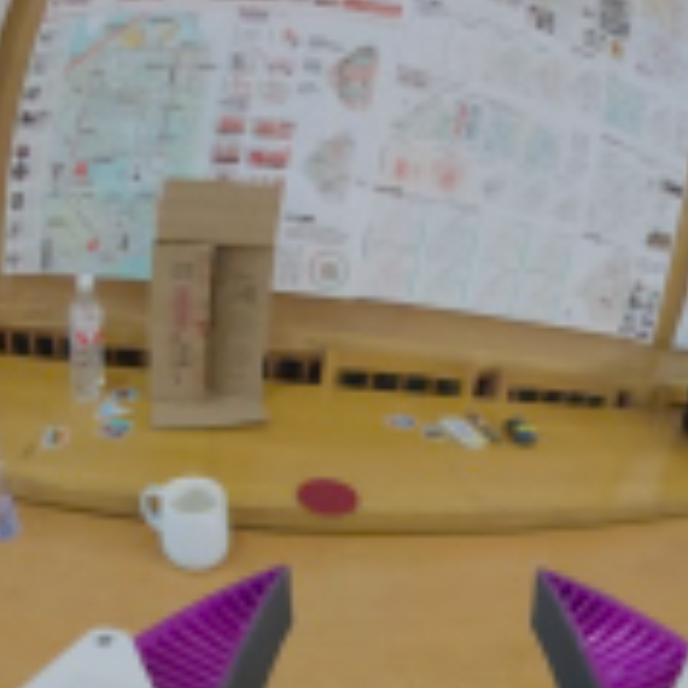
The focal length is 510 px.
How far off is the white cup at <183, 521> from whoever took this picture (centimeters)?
The depth is 56 cm.

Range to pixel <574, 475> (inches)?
Roughly 34 in from the viewpoint.

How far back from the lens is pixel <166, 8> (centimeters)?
The camera is 86 cm from pixel <166, 8>.

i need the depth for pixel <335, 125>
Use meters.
It's roughly 0.99 m from the lens.

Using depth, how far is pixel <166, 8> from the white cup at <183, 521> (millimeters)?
I'd say 994 mm.

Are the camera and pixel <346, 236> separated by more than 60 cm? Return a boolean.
True

